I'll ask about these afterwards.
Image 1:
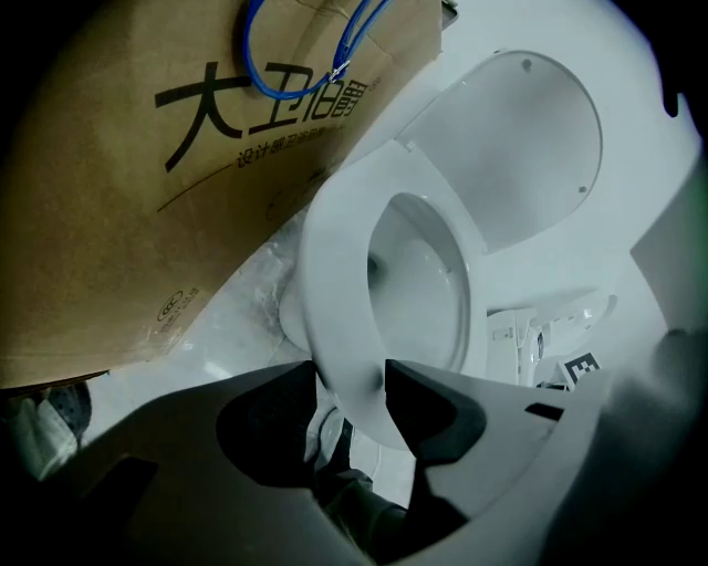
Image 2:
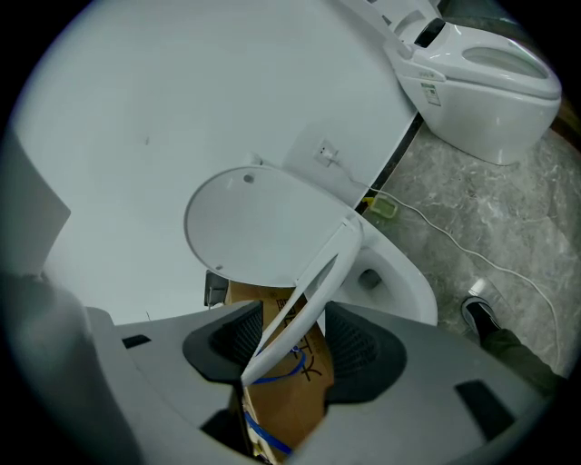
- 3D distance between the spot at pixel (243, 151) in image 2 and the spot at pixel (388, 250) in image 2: 21 in.
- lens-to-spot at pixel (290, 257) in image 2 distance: 17 in.
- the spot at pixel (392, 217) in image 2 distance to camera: 26 in.
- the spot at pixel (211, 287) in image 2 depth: 23 in.
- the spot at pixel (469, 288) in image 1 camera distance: 11 in.
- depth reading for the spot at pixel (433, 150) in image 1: 10 in.
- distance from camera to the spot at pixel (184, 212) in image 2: 10 in.
